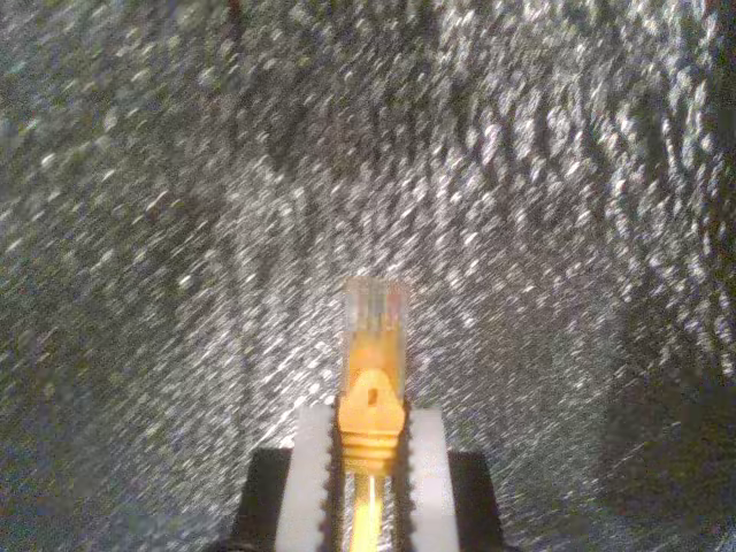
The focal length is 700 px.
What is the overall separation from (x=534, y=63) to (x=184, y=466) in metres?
0.216

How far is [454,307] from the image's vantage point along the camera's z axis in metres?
0.287

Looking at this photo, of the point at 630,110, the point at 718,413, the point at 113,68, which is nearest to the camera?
the point at 113,68

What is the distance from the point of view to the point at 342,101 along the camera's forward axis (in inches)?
9.73

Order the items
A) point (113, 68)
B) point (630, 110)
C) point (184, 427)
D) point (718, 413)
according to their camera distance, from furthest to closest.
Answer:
point (718, 413), point (184, 427), point (630, 110), point (113, 68)

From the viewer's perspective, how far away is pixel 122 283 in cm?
26.7

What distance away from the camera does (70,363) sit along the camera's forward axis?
0.278 metres

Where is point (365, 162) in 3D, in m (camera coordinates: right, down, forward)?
(-0.004, -0.041, 0.257)

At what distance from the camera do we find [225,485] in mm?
309

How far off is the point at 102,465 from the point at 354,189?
159 mm

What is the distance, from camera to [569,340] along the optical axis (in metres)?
0.300

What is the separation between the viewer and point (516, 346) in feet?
0.979

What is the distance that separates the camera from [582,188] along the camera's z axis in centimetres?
27.0

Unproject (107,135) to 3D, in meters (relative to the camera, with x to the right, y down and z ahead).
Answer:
(-0.093, -0.048, 0.243)

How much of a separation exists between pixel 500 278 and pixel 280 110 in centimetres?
10.9

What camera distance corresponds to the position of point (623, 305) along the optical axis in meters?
0.295

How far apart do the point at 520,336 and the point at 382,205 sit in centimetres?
8.5

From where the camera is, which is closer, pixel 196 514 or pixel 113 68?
pixel 113 68

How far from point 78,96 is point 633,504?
29.9cm

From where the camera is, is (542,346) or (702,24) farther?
(542,346)

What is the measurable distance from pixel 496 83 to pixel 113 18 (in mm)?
130

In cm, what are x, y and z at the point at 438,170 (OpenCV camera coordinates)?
(2.3, -3.8, 26.1)
